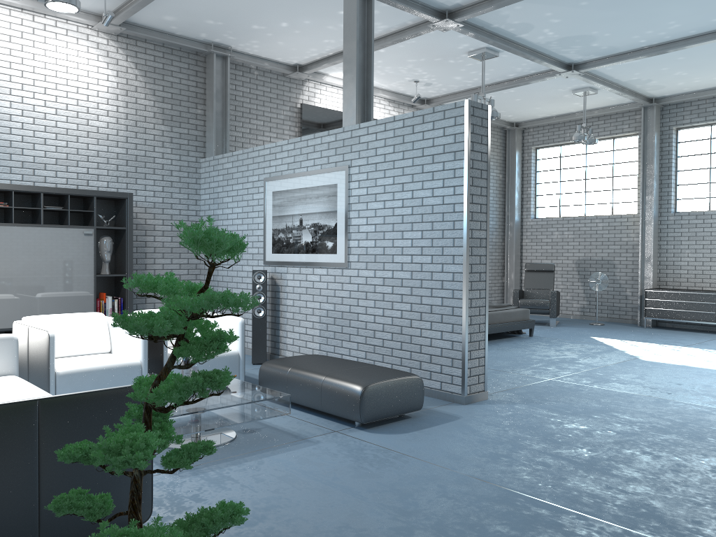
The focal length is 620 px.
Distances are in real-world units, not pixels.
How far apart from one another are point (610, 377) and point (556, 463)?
3.00m

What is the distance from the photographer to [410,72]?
370 inches

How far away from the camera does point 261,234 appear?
24.0 feet

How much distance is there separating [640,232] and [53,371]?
9.78m

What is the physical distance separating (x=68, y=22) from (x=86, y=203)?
2.13 metres

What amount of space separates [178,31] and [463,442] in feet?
20.5

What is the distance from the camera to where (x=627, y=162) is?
1160 centimetres

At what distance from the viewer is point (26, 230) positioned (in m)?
6.43

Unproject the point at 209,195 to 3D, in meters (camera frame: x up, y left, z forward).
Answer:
(0.97, 1.97, 8.20)

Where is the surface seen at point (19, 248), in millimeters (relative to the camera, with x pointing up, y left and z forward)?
(205, 3488, 6384)

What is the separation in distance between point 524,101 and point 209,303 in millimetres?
10365

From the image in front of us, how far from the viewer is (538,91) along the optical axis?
10472 millimetres

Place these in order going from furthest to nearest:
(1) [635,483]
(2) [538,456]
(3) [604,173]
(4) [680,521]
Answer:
(3) [604,173] > (2) [538,456] > (1) [635,483] > (4) [680,521]

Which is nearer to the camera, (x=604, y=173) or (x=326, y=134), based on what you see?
(x=326, y=134)

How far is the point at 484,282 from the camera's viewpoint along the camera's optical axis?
5250mm

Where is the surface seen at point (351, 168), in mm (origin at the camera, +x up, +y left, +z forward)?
(982, 65, 6112)

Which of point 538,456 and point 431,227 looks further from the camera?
point 431,227

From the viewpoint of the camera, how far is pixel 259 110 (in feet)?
29.5

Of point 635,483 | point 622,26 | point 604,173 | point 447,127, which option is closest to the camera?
point 635,483

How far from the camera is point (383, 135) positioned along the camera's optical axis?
578cm

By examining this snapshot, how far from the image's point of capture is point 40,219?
656cm

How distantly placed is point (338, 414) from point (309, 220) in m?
2.67

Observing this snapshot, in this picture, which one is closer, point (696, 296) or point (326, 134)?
point (326, 134)
